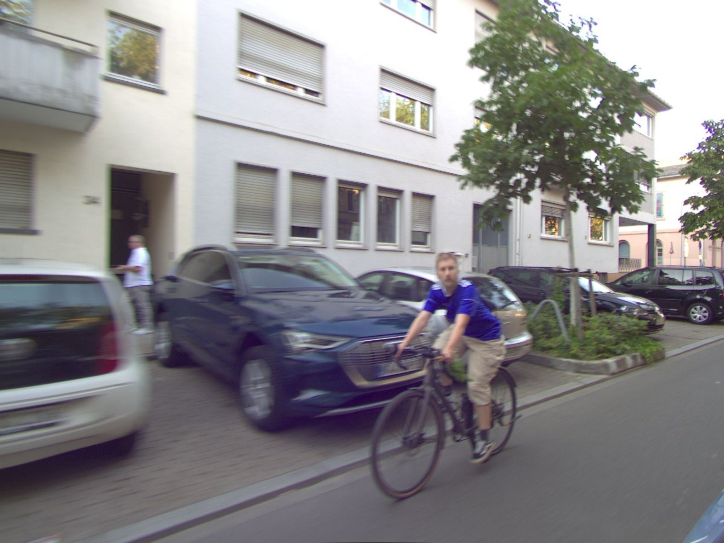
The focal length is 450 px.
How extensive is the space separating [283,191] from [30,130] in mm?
4751

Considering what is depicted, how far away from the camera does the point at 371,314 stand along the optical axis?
13.4ft

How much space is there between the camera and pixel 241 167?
1015cm

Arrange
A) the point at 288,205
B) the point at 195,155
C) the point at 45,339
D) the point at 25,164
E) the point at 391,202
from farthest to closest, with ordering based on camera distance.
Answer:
the point at 391,202, the point at 288,205, the point at 195,155, the point at 25,164, the point at 45,339

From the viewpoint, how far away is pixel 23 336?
287 centimetres

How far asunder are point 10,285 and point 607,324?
8.66 m

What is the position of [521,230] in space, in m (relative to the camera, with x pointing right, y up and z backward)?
(6.07, 1.52, -16.85)

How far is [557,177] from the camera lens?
7.85m

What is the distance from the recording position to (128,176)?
11.3 metres

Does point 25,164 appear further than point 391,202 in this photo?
No

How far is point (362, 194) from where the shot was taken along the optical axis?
40.4ft

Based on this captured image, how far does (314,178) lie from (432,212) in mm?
4364

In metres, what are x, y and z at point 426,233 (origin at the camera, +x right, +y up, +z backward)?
(2.06, 1.16, -14.18)

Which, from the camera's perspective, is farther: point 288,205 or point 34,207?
point 288,205

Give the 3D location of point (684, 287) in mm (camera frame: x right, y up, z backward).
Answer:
(9516, -435, -12916)

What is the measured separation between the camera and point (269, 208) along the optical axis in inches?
416

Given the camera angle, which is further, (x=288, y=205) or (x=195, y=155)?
(x=288, y=205)

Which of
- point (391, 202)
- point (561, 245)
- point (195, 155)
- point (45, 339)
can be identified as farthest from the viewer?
point (561, 245)

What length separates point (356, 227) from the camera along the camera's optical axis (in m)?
12.4

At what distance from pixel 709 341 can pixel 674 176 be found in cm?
3151

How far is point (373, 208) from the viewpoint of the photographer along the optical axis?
14238 millimetres

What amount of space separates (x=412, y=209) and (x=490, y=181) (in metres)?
6.31

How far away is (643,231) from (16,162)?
40621 mm
